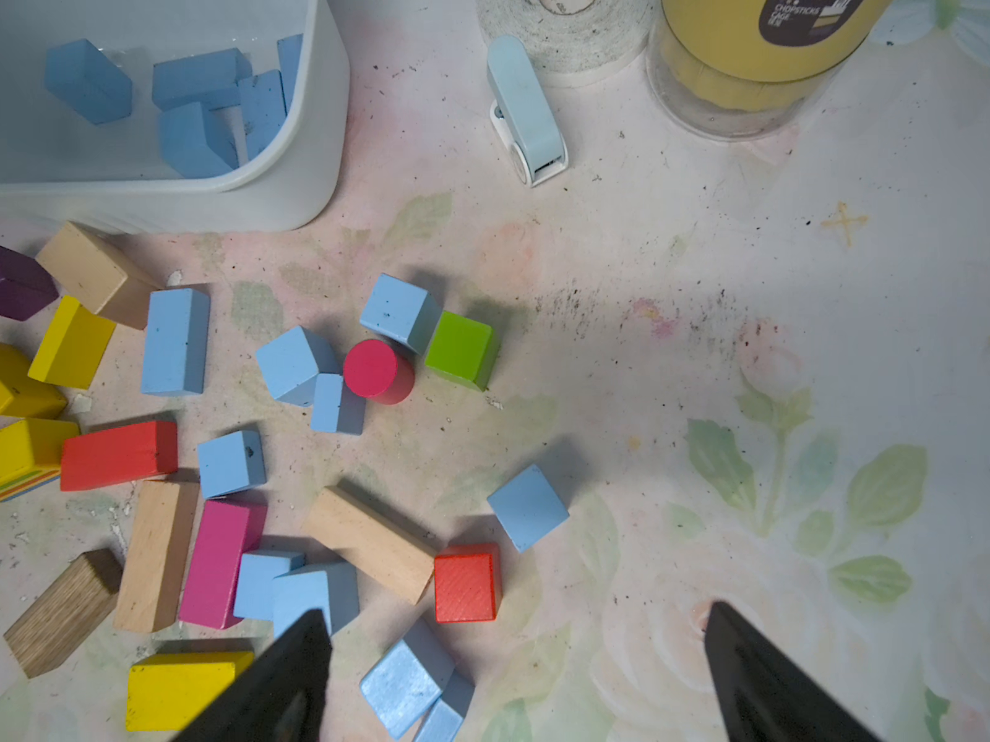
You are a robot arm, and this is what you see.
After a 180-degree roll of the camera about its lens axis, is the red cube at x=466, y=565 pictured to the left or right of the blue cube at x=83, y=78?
Left.
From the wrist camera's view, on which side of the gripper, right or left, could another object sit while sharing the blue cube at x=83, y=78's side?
Left.
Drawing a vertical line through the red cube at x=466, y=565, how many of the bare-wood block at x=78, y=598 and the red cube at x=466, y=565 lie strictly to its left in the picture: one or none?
One.
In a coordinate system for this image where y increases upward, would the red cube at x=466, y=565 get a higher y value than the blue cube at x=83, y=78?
No.
